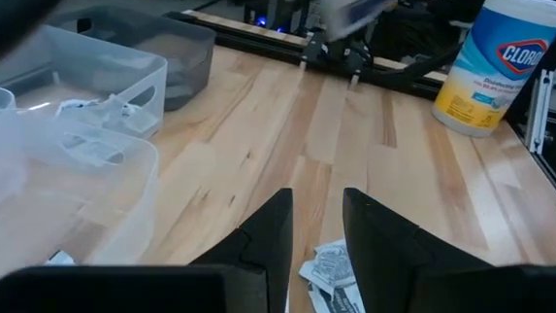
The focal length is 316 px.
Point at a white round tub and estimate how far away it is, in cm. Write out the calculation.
Position in the image: (498, 61)
Endpoints: (466, 39), (528, 78)
Size in the image = sqrt((528 - 466)^2 + (78 - 39)^2) = 73 px
Actual size ≈ 10.4 cm
Depth = focal length * actual size / size in the image = 316 * 10.4 / 73 = 45.0 cm
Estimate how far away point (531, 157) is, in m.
0.50
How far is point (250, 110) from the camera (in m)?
0.46
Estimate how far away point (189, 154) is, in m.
0.36
